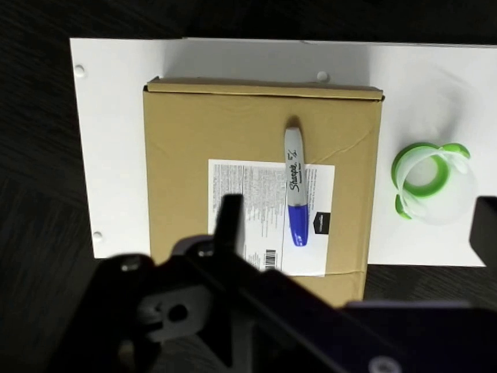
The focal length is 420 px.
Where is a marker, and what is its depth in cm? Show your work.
Position in the image: (296, 195)
Endpoints: (292, 127), (300, 246)
Size in pixels = √((300 − 292)² + (246 − 127)²) = 119 px
True size ≈ 13.4 cm
Depth = focal length × true size / size in pixels = 420 × 13.4 / 119 = 47.3 cm
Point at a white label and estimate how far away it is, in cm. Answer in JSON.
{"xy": [250, 178], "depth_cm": 46.7}
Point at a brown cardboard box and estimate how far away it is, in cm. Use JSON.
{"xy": [211, 119], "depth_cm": 44.8}
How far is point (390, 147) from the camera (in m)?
0.547
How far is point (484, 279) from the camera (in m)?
1.301
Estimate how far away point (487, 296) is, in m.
1.320
